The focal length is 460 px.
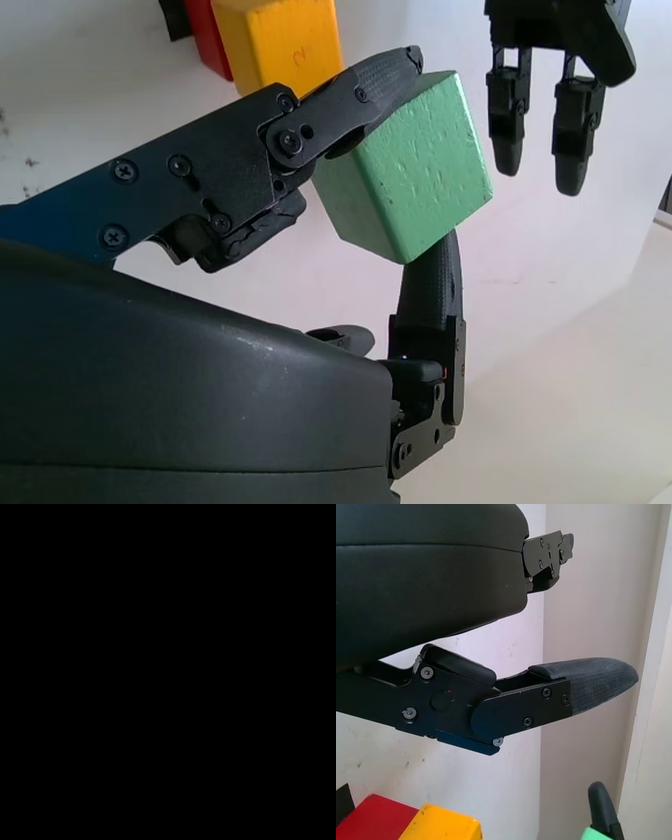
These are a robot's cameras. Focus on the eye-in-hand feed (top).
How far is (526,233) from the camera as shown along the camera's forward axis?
23.06 inches

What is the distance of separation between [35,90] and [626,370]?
3.028 ft

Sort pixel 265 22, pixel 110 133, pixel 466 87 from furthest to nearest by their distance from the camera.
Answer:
pixel 466 87 > pixel 110 133 > pixel 265 22

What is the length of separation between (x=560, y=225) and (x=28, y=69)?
604mm

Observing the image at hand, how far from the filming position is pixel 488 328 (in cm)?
66.6

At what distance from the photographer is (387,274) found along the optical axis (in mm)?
490

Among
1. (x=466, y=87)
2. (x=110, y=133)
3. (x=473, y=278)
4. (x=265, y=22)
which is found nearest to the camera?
(x=265, y=22)

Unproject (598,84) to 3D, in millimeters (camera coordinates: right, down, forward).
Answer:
(168, -107, 283)

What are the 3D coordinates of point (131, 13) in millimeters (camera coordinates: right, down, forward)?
(-116, -136, 262)

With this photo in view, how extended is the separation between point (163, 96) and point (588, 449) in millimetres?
798

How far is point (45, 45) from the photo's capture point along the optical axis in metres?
0.251

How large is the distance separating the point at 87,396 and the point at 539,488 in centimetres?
82.0

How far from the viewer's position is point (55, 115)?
270 millimetres

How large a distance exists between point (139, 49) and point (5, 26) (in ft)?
0.207

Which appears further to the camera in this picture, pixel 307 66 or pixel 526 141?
pixel 526 141

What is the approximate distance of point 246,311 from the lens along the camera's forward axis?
1.370 feet

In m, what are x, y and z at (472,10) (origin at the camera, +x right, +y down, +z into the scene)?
(0.113, -0.199, 0.370)

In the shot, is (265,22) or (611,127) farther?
(611,127)

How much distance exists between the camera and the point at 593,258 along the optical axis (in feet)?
2.364

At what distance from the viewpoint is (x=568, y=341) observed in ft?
2.713

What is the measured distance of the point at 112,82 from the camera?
276 mm

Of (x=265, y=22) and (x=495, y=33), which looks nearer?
(x=265, y=22)

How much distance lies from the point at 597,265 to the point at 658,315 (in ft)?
0.780
